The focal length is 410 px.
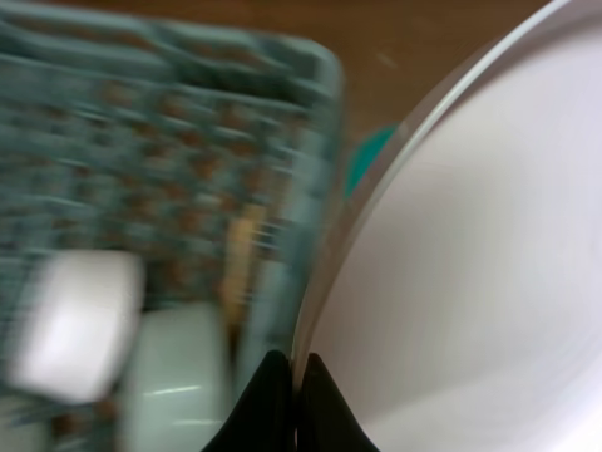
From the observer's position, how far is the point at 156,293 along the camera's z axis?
35.2 centimetres

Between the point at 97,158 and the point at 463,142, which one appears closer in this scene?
the point at 463,142

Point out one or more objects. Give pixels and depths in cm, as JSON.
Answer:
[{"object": "rack", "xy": [79, 163], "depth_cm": 37.8}]

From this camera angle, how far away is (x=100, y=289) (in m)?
0.274

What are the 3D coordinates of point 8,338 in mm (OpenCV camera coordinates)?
(-261, 100, 356)

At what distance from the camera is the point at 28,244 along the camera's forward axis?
370mm

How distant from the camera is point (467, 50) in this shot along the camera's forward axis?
38.1 centimetres

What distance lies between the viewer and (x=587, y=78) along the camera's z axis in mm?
124

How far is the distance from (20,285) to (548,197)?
413 mm

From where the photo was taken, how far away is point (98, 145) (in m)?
0.376

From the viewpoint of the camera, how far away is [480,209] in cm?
12.9

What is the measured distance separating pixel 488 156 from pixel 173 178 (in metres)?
0.299

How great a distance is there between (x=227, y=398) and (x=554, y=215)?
0.206m

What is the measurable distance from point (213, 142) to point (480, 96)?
0.285m

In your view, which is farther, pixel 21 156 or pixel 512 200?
pixel 21 156

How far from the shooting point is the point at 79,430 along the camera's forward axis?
0.339m

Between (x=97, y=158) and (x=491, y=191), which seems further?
(x=97, y=158)

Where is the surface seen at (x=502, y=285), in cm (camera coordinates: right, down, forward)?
(6.7, 2.0, 13.7)
